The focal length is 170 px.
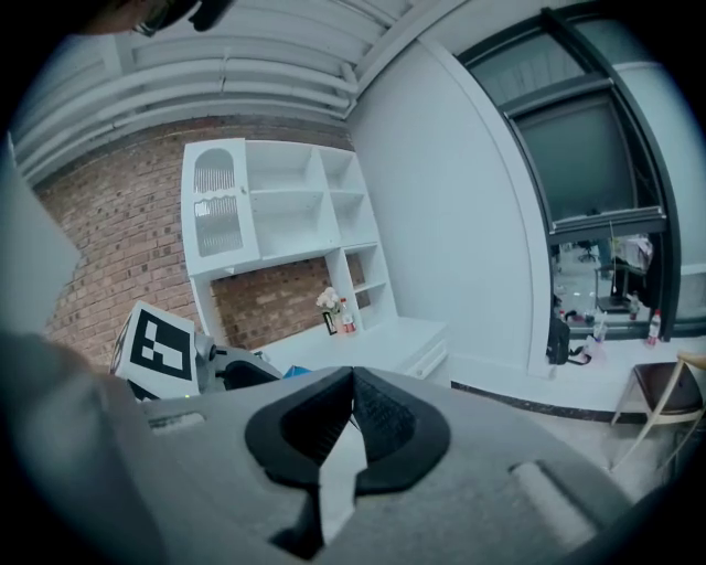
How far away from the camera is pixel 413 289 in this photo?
1317 millimetres

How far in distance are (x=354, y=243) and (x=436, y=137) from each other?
3.024 feet

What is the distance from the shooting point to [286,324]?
1.021 metres

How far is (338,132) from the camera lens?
1.362 meters

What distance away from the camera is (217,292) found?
2.652 ft

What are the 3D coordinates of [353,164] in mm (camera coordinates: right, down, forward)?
(0, -831, 1052)

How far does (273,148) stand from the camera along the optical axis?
29.85 inches

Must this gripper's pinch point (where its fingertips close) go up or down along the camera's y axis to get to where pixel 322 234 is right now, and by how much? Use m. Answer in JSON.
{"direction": "up", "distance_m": 0.345}

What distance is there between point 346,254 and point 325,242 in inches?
10.64

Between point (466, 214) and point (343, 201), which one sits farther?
point (343, 201)

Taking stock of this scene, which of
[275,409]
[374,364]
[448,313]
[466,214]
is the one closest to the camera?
[275,409]

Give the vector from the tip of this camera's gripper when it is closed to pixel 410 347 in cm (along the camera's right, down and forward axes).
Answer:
(26.4, 24.4, 58.6)

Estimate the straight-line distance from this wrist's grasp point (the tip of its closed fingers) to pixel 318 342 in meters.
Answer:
0.967

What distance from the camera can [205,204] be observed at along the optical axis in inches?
21.87

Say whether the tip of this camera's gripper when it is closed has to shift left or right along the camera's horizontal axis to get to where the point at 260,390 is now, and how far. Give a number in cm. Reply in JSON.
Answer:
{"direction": "left", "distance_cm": 3.9}

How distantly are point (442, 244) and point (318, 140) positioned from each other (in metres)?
1.404

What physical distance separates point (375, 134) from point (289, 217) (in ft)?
3.647

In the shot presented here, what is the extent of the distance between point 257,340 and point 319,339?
39.1 centimetres

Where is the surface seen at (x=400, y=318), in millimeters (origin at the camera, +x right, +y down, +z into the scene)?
(315, 251, 1065)

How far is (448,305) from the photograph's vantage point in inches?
42.79

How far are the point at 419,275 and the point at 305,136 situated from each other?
156.1 centimetres

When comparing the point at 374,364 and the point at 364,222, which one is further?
the point at 364,222

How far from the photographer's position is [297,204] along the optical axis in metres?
0.942

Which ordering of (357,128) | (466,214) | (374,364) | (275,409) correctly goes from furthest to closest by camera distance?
(357,128)
(466,214)
(374,364)
(275,409)

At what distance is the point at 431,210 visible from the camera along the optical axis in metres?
1.033

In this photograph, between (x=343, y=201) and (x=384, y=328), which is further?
(x=343, y=201)

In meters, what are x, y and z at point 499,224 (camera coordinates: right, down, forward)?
(0.807, -0.311, 0.721)
